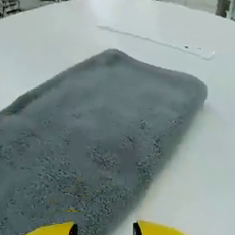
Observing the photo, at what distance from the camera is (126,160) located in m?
0.191

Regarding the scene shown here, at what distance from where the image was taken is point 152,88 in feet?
0.924

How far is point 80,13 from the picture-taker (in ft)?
2.184

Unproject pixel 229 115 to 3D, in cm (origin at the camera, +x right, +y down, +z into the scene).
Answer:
(15.3, -0.4, 26.6)

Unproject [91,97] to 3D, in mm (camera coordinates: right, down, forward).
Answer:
(-32, -25, 258)

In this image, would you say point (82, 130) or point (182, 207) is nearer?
point (182, 207)

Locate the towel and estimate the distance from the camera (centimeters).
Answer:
(57, 154), 19.0 centimeters

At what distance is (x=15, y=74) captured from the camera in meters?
0.326

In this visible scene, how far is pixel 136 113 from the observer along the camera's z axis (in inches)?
9.36

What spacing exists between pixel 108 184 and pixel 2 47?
427 millimetres

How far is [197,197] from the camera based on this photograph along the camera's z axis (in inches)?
6.80

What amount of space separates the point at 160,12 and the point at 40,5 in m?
2.698

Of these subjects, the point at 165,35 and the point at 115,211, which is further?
the point at 165,35

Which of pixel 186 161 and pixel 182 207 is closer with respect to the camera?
pixel 182 207

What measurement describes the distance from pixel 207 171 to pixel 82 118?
5.50 inches

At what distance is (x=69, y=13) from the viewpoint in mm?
674

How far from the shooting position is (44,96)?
25.5 cm

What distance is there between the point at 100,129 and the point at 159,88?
0.109 metres
